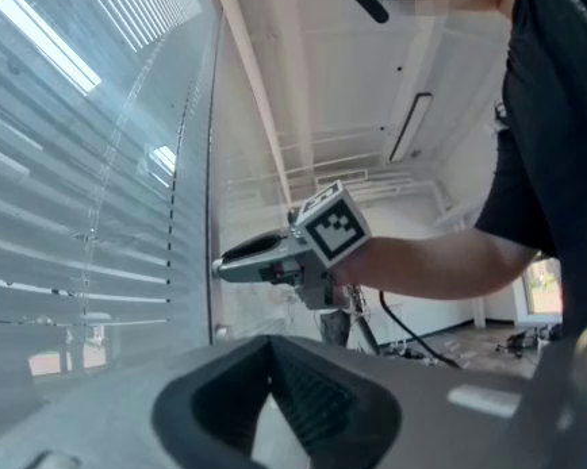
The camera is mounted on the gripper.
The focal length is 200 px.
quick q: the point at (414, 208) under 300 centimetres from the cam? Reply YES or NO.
NO.

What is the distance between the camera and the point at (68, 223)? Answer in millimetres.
Somewhere near 88 millimetres.

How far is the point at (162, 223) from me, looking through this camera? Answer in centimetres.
Approximately 19.9 centimetres.

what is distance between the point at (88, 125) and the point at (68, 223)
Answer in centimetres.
Approximately 8.9 centimetres.

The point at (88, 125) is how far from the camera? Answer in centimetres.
Estimated at 10.5 centimetres.

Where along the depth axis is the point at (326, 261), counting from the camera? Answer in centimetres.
Close to 22.4 centimetres.

